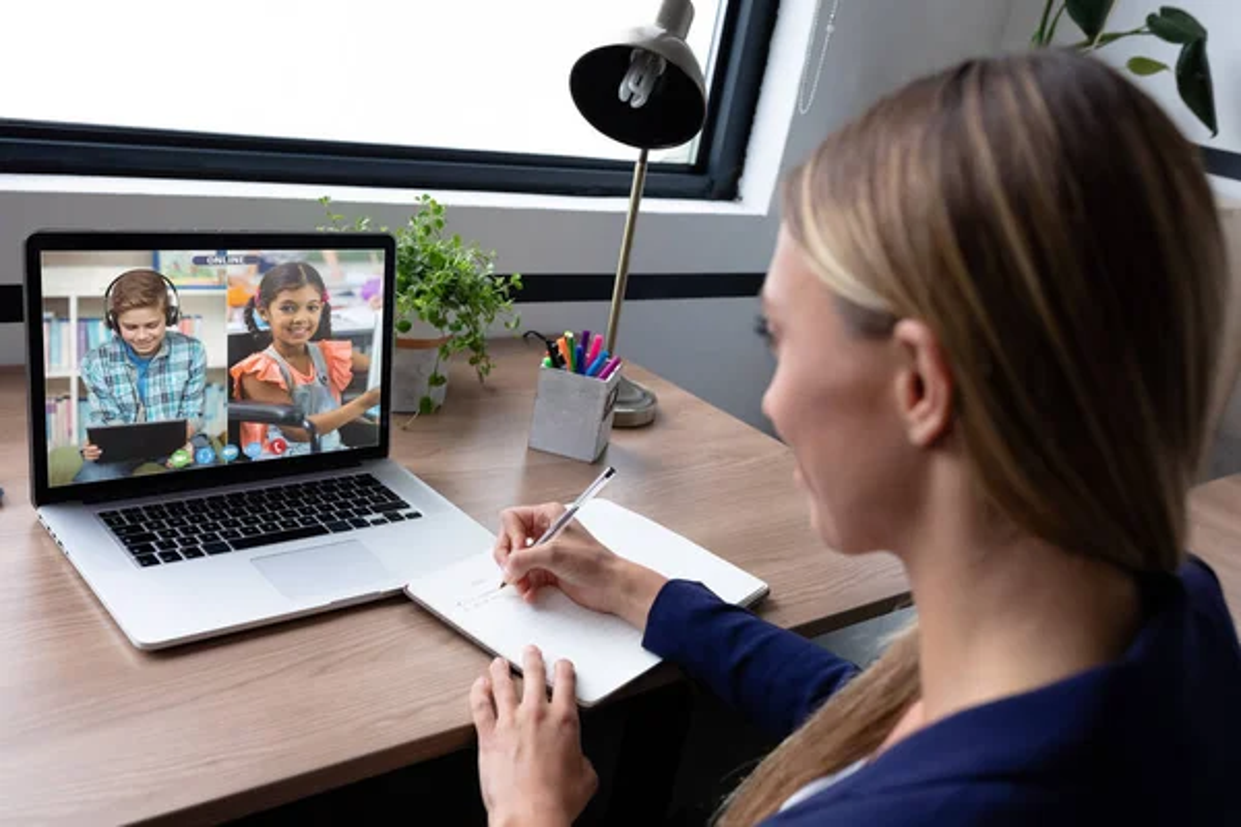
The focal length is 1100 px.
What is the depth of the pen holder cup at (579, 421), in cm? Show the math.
Edge pixels: (579, 374), (566, 458)
Real size parallel to the image plane ~ 10.1 cm
Size in the image = sqrt((579 - 566)**2 + (458 - 374)**2) = 85 px
Depth = focal length * real size / size in the image = 1100 * 10.1 / 85 = 130.7 cm
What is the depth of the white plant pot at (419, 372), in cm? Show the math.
Edge pixels: (422, 323), (418, 412)
Real size parallel to the image plane ~ 11.2 cm
Size in the image = sqrt((422 - 418)**2 + (412 - 323)**2) = 89 px
Depth = focal length * real size / size in the image = 1100 * 11.2 / 89 = 138.4 cm
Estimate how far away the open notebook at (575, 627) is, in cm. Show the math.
Edge pixels: (406, 589), (767, 591)
Real size parallel to the image plane ~ 31.3 cm
Size in the image = sqrt((767 - 406)**2 + (591 - 589)**2) = 361 px
Depth = focal length * real size / size in the image = 1100 * 31.3 / 361 = 95.4 cm
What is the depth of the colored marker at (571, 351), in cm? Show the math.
Edge pixels: (568, 331), (574, 373)
Real size parallel to the image plane ~ 5.1 cm
Size in the image = sqrt((574 - 568)**2 + (373 - 331)**2) = 42 px
Depth = focal length * real size / size in the image = 1100 * 5.1 / 42 = 133.6 cm
